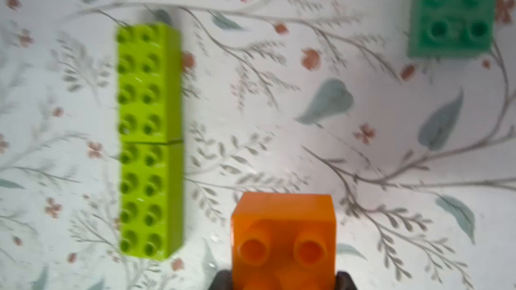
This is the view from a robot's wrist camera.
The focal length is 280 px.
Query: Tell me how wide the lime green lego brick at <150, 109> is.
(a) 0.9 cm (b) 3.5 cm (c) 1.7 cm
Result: (b)
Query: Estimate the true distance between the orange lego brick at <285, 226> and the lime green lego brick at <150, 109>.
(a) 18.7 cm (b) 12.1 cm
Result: (b)
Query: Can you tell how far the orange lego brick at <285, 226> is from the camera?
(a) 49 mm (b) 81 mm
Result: (b)
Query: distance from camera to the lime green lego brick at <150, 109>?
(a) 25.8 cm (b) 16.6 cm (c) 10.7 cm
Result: (b)
